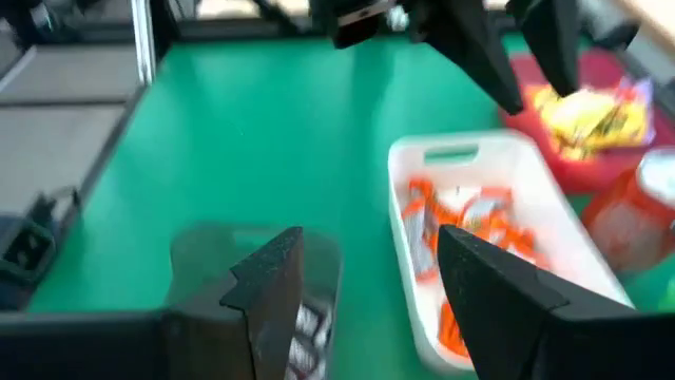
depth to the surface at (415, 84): 52cm
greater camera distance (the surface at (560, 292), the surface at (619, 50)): The surface at (619, 50)
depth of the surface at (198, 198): 40cm
